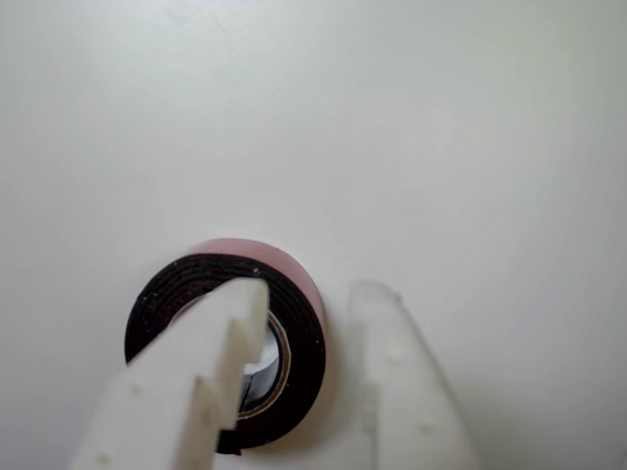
Length of the straight line joining the white table located at (441, 128) and point (162, 151)?

16.5 centimeters

What distance separates the white table located at (441, 128) from the camera?

14.1 centimeters

Could you estimate how far point (278, 162) is from the camera?

14.3 centimeters

what's the real distance point (278, 162) to point (253, 122)

2.7 centimeters

Point (168, 153) to point (258, 115), how far?

5.8 centimeters

In this image, is point (258, 115) over 6 centimeters away from the camera? Reply YES or NO.

YES

Report the depth value at point (168, 153).

14.4 centimeters

